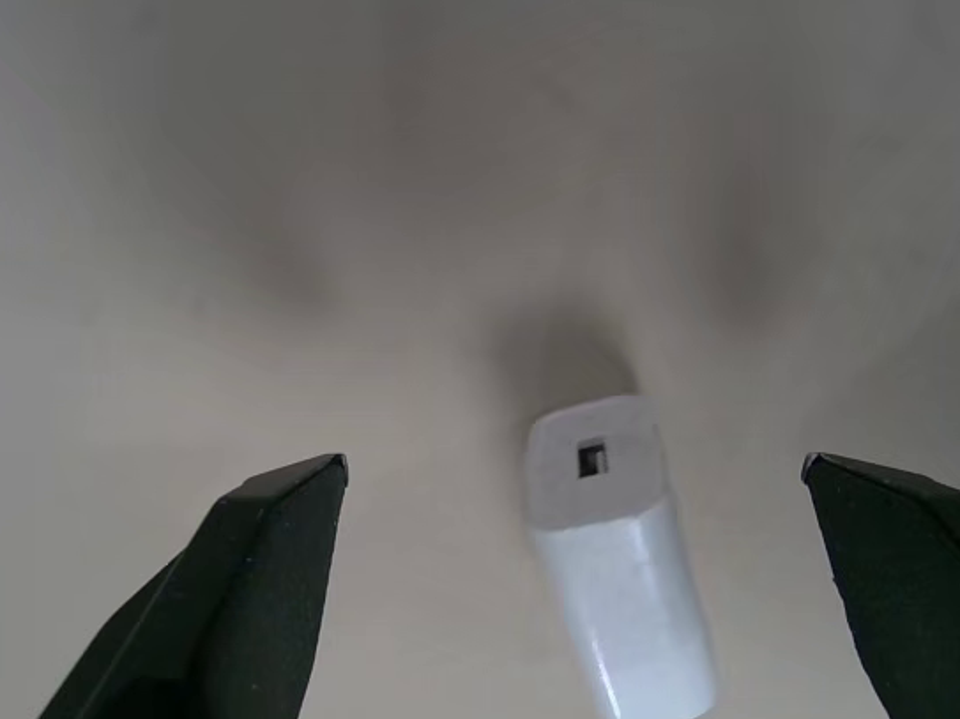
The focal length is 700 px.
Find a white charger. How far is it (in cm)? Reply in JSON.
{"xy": [617, 566], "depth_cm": 10.2}
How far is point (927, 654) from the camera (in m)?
0.074
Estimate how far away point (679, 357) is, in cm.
12.0
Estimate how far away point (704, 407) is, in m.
0.124
